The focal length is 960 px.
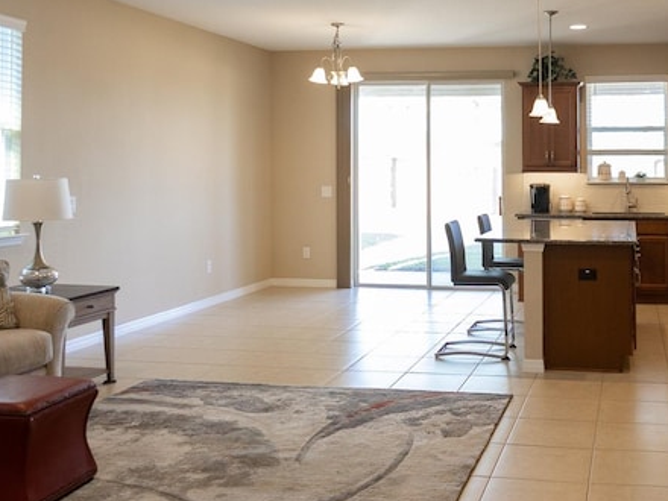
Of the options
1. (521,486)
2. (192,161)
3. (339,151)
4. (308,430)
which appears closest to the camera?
(521,486)

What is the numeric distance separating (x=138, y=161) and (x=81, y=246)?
44.1 inches

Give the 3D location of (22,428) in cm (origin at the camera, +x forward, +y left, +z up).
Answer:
(341, 112, -64)

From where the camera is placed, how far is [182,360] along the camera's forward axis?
649cm

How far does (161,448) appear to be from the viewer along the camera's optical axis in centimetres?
434

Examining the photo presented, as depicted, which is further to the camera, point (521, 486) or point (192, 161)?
point (192, 161)

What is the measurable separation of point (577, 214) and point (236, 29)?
12.7 ft

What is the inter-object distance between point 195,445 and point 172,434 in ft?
0.76

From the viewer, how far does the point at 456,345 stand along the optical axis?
23.0 feet

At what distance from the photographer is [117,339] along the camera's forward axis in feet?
24.0

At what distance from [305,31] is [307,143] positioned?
1813 millimetres

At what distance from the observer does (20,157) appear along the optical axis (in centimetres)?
631

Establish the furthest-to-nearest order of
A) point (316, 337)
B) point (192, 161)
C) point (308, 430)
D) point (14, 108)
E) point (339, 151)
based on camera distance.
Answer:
point (339, 151) → point (192, 161) → point (316, 337) → point (14, 108) → point (308, 430)

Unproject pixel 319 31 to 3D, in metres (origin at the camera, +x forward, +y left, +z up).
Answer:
(9.16, 0.14, 2.10)

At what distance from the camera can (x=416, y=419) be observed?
485cm

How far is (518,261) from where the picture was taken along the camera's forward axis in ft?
24.7

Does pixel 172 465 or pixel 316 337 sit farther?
pixel 316 337

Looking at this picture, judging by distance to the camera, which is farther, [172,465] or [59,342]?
[59,342]

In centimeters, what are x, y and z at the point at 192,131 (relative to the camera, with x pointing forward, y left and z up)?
(883, 131, 110)

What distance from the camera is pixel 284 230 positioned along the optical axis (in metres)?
10.9

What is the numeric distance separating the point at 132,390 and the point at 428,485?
230cm

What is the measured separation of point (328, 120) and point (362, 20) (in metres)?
2.22

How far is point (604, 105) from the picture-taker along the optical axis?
10.0 metres
